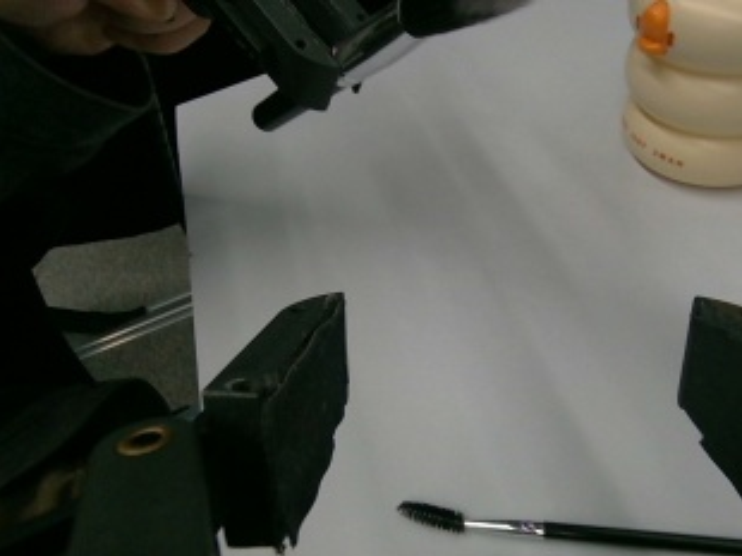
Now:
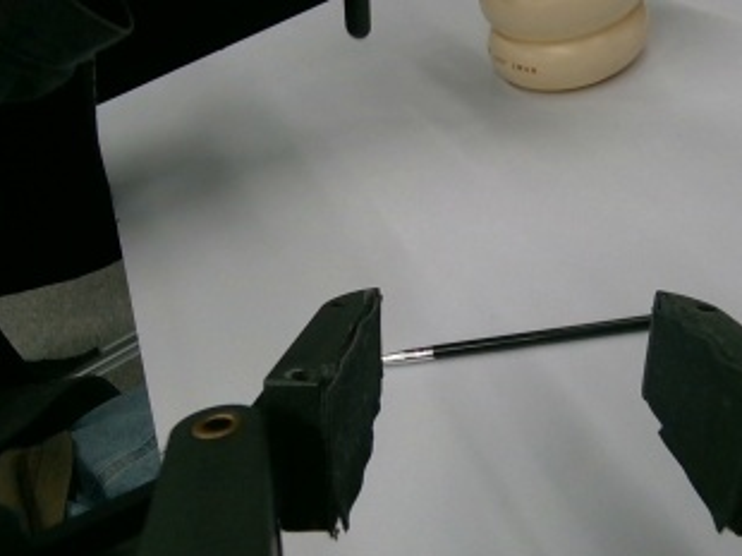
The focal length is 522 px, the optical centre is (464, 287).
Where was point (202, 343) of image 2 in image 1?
hidden
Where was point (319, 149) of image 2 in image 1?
[415, 205]
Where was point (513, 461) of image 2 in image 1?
out of view
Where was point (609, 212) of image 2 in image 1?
out of view
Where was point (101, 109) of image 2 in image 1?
[184, 104]
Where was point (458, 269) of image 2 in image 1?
[571, 407]
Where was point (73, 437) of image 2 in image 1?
hidden
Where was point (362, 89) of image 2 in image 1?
[466, 136]
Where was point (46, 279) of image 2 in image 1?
[105, 234]
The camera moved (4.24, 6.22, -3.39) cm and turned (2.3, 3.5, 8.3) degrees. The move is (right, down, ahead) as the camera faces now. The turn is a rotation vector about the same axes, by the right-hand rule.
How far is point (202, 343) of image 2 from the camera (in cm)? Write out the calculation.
Match in image 1: hidden, so can't triangulate
Depth ≈ 26.5 cm
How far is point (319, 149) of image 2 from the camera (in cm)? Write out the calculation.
Match in image 1: (415, 205)
Lens distortion: small
Corrected for the turn = (415, 205) rotated by (-2.3, -3.5, -8.3) degrees = (373, 236)
Parallax in y = 236 - 149 = 87 px
Pixels from centre = 236 - 287 = -51 px
Depth = (focal length * move down - pixels from centre * move ahead) / parallax = (522 * 6.22 - (-51) * (-3.39)) / 87 = (3246.84 - 172.89) / 87 = 3073.95 / 87 = 35.3 cm
